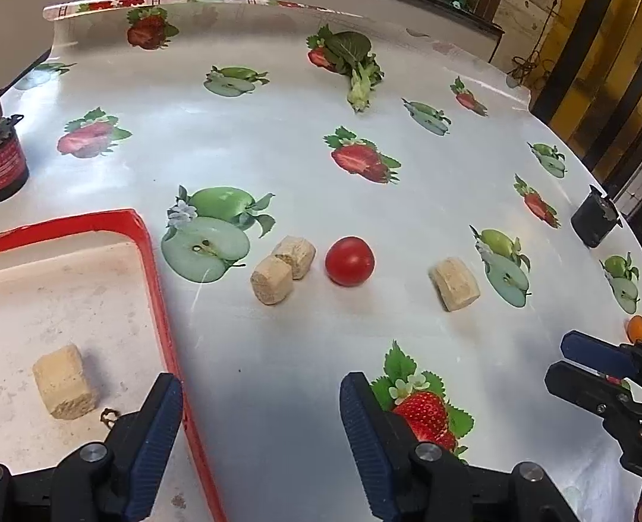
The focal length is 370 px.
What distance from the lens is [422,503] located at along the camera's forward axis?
65 millimetres

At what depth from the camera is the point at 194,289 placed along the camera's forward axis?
22.2 centimetres

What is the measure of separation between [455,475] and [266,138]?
330 mm

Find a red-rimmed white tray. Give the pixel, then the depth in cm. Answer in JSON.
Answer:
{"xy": [154, 278], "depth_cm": 18.7}

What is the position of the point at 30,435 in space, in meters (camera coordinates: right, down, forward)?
(-0.151, 0.092, 0.132)

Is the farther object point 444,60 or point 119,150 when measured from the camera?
point 444,60

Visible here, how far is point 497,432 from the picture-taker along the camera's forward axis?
21.7cm

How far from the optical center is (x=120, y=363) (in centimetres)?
17.6

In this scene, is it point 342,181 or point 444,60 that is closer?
point 342,181

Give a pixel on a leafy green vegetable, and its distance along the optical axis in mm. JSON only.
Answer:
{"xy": [353, 59], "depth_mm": 467}

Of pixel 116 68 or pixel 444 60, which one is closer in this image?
pixel 116 68

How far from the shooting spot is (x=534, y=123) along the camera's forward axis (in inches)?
24.59

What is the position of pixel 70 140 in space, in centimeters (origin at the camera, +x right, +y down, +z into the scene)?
(-23.6, -12.4, 28.0)

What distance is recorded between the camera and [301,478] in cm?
17.0

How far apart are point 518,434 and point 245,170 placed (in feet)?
0.998

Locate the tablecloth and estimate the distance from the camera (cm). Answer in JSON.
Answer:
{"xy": [267, 147], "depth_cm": 33.3}

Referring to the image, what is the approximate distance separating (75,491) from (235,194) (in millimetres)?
254

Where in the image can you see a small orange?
(639, 327)

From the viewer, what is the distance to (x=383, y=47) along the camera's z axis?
524 millimetres

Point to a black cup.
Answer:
(594, 222)

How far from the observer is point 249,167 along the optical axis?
0.308m

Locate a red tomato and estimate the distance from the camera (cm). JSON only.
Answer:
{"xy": [349, 260], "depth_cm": 23.9}

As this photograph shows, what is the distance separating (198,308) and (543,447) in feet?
0.905
